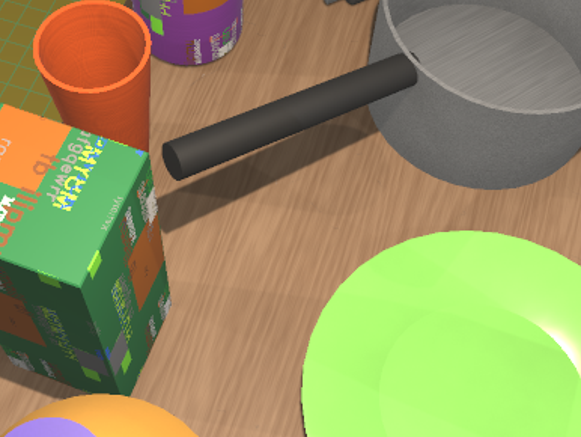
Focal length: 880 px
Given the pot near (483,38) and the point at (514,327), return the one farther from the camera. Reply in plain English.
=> Between the pot near (483,38) and the point at (514,327), the object deeper in the scene is the pot near (483,38).
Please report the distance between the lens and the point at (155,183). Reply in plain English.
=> As far as I can tell, the point at (155,183) is 23.5 inches from the camera.
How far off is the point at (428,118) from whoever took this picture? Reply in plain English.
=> The point at (428,118) is at a depth of 22.2 inches.
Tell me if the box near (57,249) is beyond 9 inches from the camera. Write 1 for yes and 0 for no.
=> 1
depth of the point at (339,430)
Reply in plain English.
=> In this image, the depth of the point at (339,430) is roughly 20.2 inches.
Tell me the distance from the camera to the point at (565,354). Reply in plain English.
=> From the viewpoint of this photo, the point at (565,354) is 21.8 inches away.
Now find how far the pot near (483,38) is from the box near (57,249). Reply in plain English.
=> The distance separating the box near (57,249) and the pot near (483,38) is roughly 16.3 inches.
